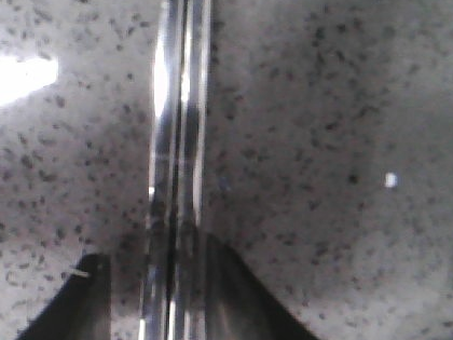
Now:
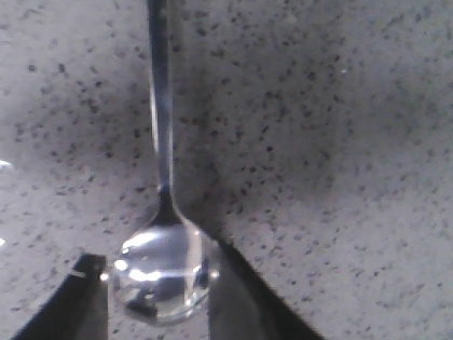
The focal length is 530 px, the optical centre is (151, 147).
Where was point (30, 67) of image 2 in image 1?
[354, 177]
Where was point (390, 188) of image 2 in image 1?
out of view
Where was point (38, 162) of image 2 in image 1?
[334, 288]
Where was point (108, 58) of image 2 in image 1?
out of view
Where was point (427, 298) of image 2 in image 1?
out of view
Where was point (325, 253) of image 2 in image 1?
out of view
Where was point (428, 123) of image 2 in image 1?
out of view
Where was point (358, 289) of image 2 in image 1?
out of view
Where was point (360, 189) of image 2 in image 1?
out of view
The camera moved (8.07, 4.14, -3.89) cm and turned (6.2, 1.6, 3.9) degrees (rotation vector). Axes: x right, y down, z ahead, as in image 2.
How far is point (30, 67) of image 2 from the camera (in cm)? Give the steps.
Same point in image 1: (354, 177)
Lens distortion: small
With the camera's turn undone = (354, 177) rotated by (-6.2, -1.6, -3.9) degrees = (343, 221)
Parallax in x = 343 - 30 = 313 px
Pixels from centre = 343 - 151 = 192 px
Depth = (focal length * move right - pixels from centre * move ahead) / parallax = (530 * 8.07 - 192 * (-3.89)) / 313 = (4277.1 - (-746.88)) / 313 = 5023.98 / 313 = 16.1 cm
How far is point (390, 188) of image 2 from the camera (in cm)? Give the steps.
Same point in image 1: out of view, so can't triangulate
Depth by eye ~ 18.5 cm
